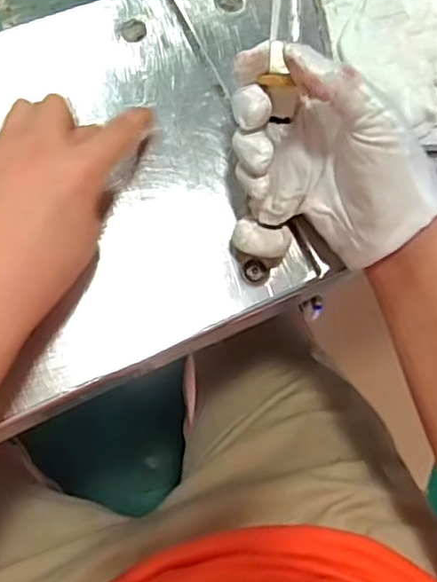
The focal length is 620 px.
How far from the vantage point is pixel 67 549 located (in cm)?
51.5

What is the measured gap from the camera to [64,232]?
29.7 cm

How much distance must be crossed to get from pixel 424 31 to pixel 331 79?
0.145 m

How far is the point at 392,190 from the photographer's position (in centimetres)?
30.9

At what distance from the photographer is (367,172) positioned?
0.309m

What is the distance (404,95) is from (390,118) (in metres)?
0.088

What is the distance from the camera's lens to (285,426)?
1.778 feet

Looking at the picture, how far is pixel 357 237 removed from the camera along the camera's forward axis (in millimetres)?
335

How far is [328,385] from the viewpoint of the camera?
57.3 centimetres

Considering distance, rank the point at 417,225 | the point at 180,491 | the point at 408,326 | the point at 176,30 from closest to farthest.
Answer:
the point at 417,225 → the point at 408,326 → the point at 176,30 → the point at 180,491

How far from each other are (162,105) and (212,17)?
0.258ft

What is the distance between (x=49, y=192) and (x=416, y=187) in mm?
180

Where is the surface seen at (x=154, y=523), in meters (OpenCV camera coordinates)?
(-0.050, 0.169, 0.507)

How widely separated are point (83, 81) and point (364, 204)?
0.198 meters

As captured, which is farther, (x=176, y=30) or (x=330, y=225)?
(x=176, y=30)

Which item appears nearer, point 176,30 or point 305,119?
point 305,119

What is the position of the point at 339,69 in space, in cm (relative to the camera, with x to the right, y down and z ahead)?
(5.9, -10.7, 29.0)

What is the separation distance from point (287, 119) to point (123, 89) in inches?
4.69

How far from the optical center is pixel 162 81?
389 mm

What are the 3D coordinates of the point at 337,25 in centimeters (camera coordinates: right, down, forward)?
(8.0, -17.5, 39.2)

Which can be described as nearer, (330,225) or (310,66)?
(310,66)

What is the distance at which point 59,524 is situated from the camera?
55.1 centimetres

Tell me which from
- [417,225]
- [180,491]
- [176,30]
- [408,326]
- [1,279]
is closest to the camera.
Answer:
[1,279]
